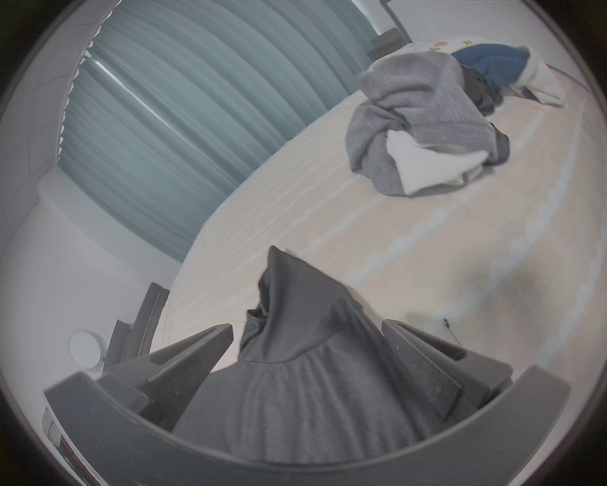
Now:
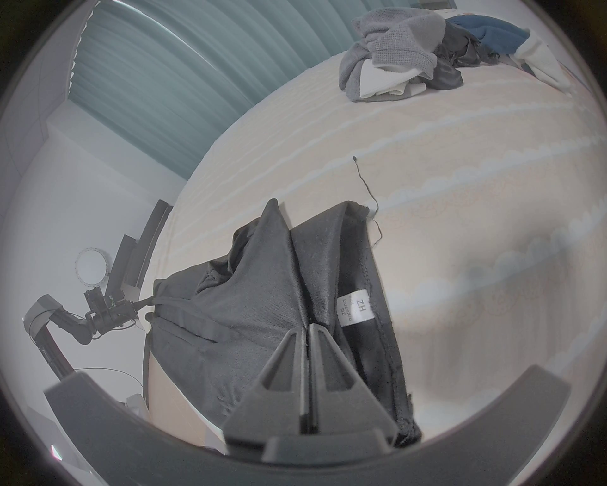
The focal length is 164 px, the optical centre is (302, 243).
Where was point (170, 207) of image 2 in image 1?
[164, 290]
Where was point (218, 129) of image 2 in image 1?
[207, 209]
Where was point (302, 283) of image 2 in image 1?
moved
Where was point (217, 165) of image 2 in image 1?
[209, 263]
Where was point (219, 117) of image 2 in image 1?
[207, 197]
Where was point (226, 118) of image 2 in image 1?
[214, 198]
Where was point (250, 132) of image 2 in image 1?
[243, 225]
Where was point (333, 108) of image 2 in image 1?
[359, 206]
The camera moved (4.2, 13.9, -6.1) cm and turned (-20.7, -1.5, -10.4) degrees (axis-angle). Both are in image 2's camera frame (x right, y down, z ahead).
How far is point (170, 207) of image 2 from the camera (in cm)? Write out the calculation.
Match in image 1: (164, 290)
Lens distortion: too large to triangulate
Estimated depth: about 187.0 cm
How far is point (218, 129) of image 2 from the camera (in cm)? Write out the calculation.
Match in image 1: (207, 209)
Lens distortion: too large to triangulate
Estimated depth: about 140.0 cm
